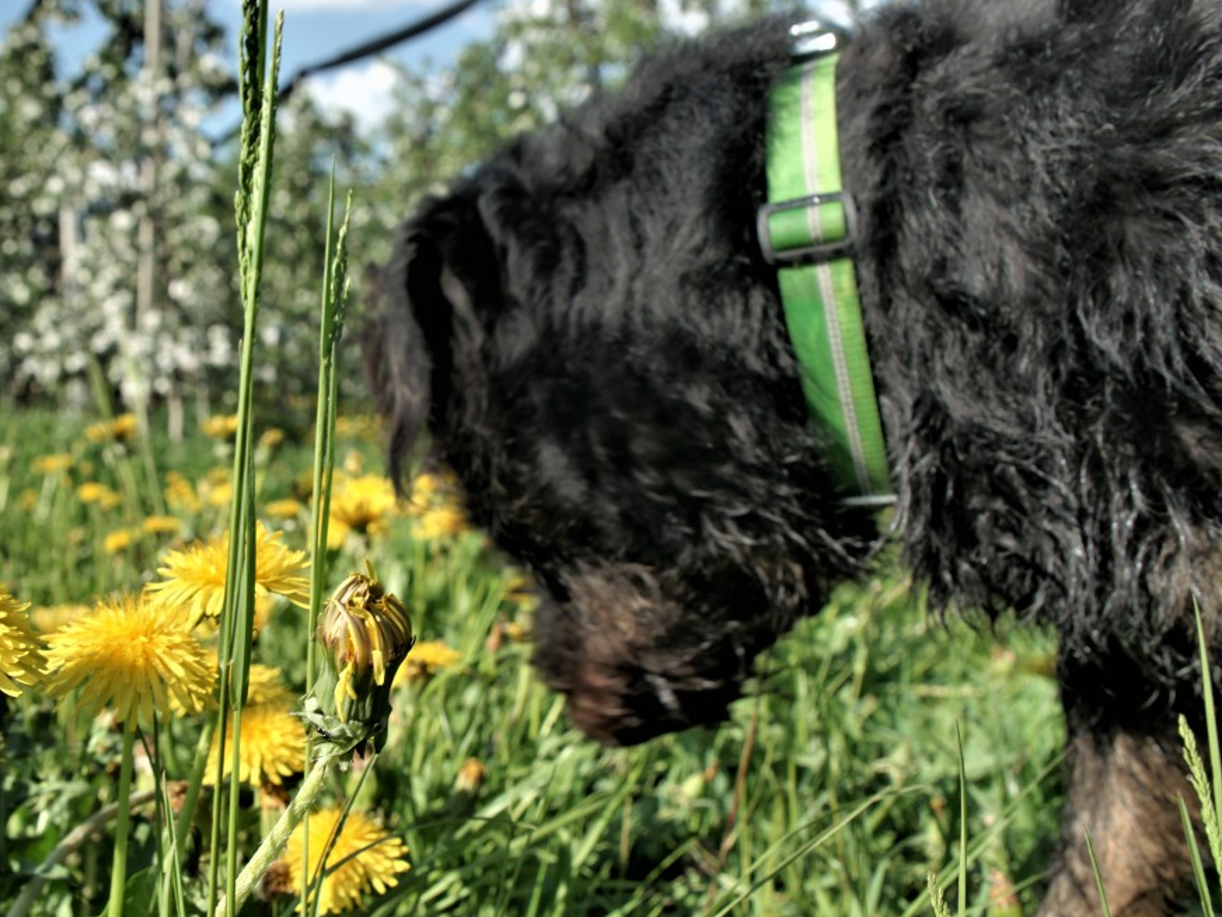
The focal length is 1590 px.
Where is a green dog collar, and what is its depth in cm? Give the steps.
Position in the image: (821, 267)
Endpoints: (791, 31), (855, 502)
Size in pixels = sqrt((855 - 791)**2 + (502 - 31)**2) = 475 px
True size ~ 16.0 cm
Distance from the camera = focal length * true size / size in pixels = 1590 * 16.0 / 475 = 53.6 cm
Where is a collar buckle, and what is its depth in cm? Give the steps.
Position in the image: (807, 229)
Endpoints: (756, 239), (858, 218)
Size in pixels = sqrt((858 - 756)**2 + (239 - 218)**2) = 104 px
True size ~ 3.5 cm
Distance from the camera = focal length * true size / size in pixels = 1590 * 3.5 / 104 = 53.5 cm
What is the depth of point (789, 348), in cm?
55.0
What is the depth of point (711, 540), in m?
0.588
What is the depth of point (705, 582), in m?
0.604
